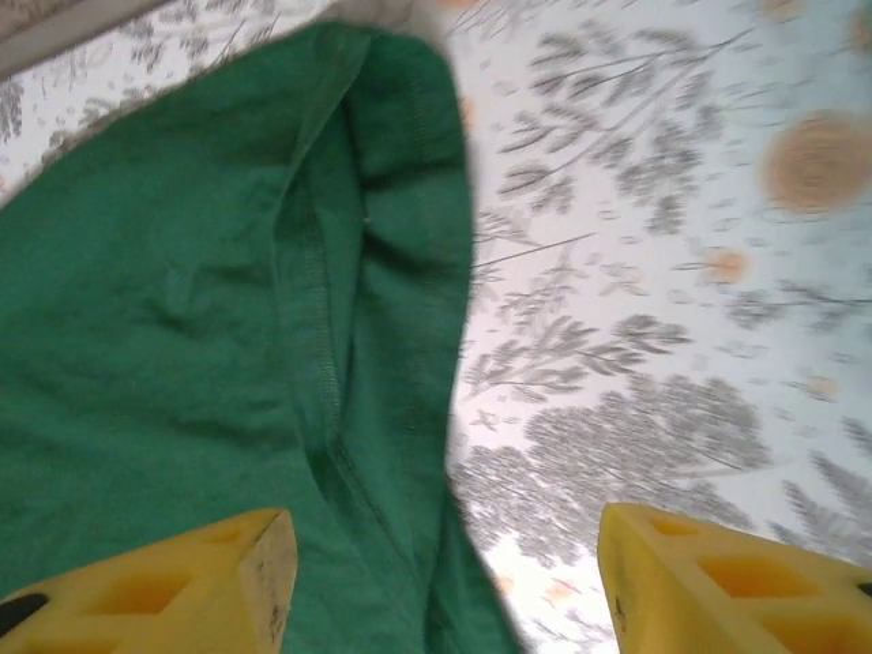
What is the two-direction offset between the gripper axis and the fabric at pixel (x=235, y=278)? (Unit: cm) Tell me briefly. Move 11.6 cm to the left and 3.1 cm down.
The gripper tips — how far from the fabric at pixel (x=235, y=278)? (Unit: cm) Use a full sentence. Right now, the fabric at pixel (x=235, y=278) is 24.8 cm from the gripper tips.
